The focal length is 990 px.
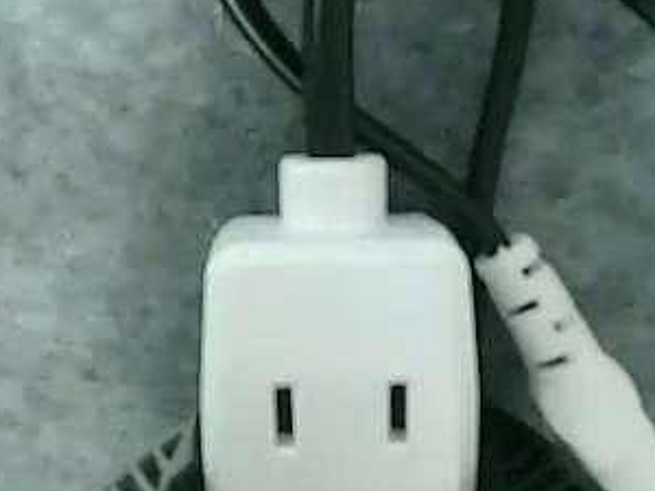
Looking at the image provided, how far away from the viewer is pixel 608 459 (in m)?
0.110

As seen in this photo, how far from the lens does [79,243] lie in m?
0.116

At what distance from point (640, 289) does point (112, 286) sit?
0.063 metres

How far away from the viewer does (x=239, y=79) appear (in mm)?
110

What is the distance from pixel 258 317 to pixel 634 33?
2.08 inches

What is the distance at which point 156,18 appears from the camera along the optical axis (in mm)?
108

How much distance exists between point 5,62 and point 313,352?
47 mm

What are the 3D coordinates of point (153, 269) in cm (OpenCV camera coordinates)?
(-2.1, 0.3, 11.7)

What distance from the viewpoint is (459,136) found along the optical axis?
0.376ft

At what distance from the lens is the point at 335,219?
98mm

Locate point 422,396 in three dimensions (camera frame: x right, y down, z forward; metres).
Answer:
(0.009, 0.015, 0.097)

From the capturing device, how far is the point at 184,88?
11.0cm

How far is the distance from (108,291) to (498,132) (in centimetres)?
4.9

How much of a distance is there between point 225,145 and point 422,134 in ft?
0.074

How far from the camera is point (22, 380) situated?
0.402 feet

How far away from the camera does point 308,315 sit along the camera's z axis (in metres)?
0.096

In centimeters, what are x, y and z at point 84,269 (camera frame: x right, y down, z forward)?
(-2.9, 0.3, 11.7)

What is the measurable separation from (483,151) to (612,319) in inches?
1.09
